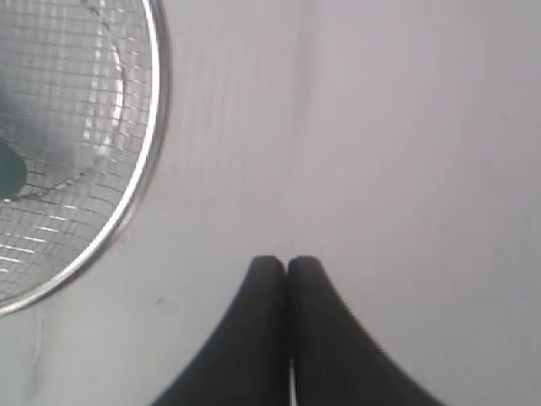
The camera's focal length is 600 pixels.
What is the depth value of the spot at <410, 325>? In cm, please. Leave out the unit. 26.2
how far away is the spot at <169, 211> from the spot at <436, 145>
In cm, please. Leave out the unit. 12.3
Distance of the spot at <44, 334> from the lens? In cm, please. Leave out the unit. 30.1
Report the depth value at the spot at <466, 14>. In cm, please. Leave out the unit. 24.3
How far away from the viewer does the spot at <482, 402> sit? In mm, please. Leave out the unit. 259
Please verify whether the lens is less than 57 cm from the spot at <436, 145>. yep
